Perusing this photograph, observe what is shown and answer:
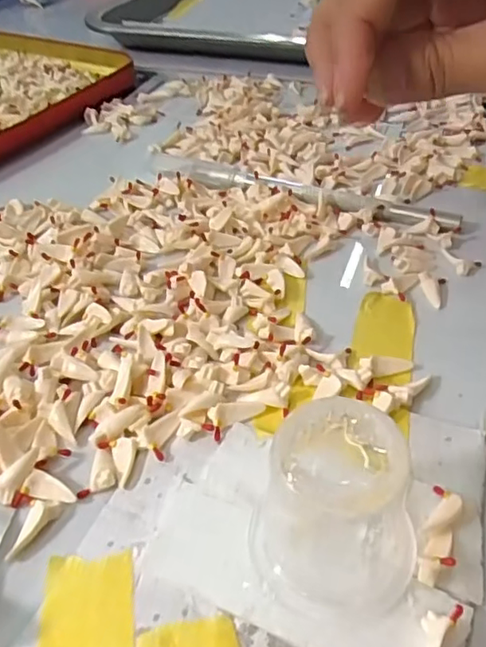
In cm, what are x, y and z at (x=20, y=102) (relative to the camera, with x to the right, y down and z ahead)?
(-12.5, -12.5, 33.2)

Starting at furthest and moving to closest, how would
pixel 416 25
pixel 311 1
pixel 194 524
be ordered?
pixel 311 1
pixel 416 25
pixel 194 524

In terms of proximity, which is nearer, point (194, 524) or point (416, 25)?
point (194, 524)

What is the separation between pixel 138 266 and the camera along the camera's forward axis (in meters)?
0.232

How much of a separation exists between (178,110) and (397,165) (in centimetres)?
14.4

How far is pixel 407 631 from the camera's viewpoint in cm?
12.8

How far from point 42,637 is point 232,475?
0.054 metres

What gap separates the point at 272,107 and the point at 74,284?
0.175 metres

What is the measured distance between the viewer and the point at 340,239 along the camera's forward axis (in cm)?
23.9

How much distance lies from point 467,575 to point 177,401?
89 mm

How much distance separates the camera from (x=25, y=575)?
0.149 metres

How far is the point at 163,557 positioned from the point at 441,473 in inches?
2.87

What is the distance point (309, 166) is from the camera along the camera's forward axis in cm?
27.9

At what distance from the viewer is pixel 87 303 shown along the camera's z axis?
214 millimetres

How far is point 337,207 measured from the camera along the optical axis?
0.821ft

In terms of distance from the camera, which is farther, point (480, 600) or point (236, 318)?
point (236, 318)

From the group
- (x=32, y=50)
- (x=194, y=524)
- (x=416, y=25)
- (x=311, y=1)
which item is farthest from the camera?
(x=311, y=1)

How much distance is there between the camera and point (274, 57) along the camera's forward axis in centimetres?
38.4

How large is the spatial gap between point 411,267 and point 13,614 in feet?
0.539

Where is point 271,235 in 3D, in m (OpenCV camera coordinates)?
(0.011, -0.035, 0.236)

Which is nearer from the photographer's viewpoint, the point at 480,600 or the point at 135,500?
the point at 480,600

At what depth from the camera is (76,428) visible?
17.7 centimetres

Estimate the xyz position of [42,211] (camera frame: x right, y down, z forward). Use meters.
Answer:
(-0.087, -0.049, 0.261)
